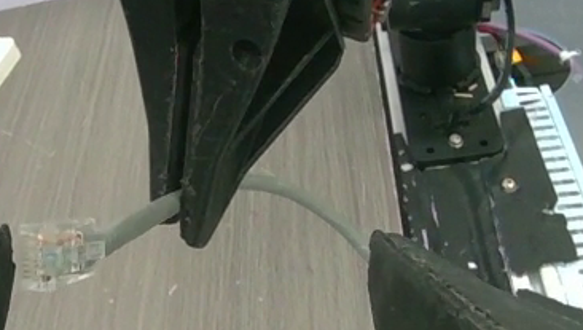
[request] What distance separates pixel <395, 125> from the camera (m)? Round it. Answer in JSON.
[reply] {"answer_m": 0.59}
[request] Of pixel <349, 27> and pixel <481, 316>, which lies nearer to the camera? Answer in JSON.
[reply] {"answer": "pixel <481, 316>"}
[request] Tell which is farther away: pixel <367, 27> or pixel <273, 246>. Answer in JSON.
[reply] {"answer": "pixel <273, 246>"}
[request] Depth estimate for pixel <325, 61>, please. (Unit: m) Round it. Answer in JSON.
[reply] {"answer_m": 0.22}
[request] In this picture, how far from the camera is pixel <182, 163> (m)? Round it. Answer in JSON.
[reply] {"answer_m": 0.20}
